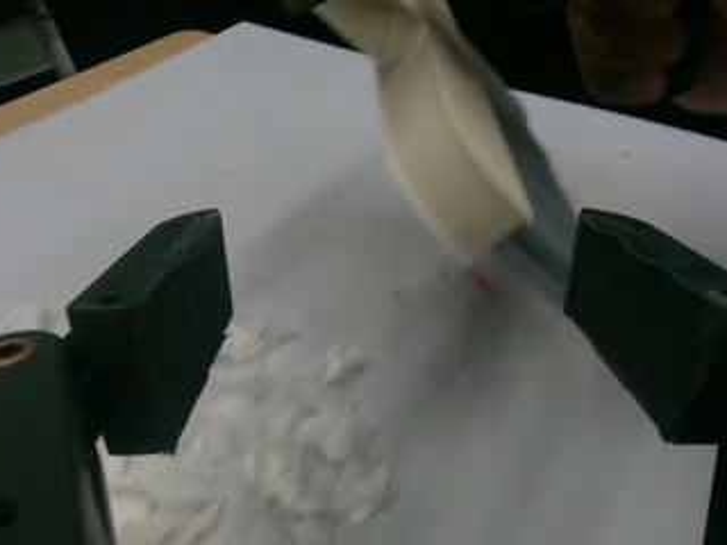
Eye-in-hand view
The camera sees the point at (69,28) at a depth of 143.5 cm.
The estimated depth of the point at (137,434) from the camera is 7.8 cm.
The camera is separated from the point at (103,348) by 7.2 cm.
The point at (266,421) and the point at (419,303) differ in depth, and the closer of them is the point at (266,421).
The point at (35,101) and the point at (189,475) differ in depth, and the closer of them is the point at (189,475).
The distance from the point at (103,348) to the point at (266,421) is 14.7 cm.
